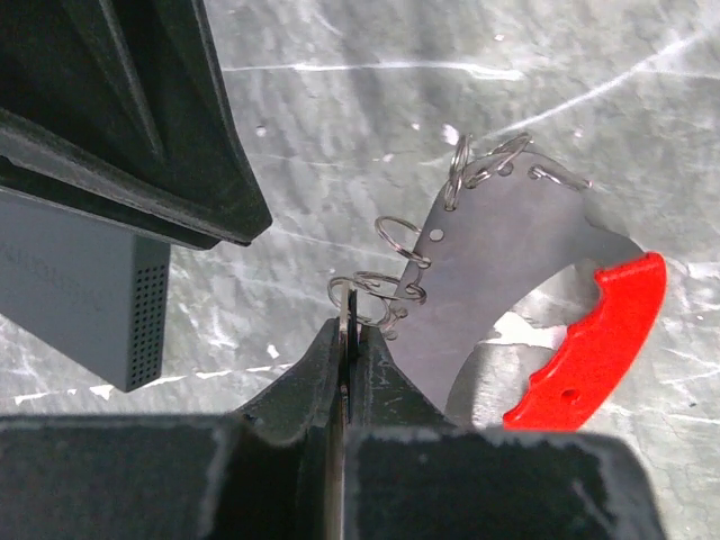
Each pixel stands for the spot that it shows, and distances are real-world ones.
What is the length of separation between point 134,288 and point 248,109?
4.55 inches

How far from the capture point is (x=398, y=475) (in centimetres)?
3.2

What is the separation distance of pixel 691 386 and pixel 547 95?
11.5 centimetres

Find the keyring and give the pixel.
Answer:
[513,253]

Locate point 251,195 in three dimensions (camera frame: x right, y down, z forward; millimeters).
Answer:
(-30, -21, 137)

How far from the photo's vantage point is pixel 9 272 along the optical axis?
32.3cm

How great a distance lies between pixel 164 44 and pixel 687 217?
0.538 feet

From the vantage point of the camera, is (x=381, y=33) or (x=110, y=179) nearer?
(x=110, y=179)

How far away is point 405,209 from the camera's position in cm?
20.6

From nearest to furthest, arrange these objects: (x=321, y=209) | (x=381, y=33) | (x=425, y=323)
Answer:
(x=425, y=323) < (x=381, y=33) < (x=321, y=209)

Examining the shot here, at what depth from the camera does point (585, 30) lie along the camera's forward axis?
16.1 centimetres

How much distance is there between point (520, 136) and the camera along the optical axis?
17.7 centimetres

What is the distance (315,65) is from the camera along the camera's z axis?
0.213 metres

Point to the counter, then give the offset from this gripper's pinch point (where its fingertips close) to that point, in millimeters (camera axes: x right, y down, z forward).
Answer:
(689, 113), offset (107, -69, 2)

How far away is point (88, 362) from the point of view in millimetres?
298

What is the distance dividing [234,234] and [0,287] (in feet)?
0.939

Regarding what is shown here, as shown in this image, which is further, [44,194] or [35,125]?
[44,194]

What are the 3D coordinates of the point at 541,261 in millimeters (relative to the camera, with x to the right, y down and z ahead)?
(53, -2, 138)

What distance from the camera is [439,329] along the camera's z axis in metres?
0.146
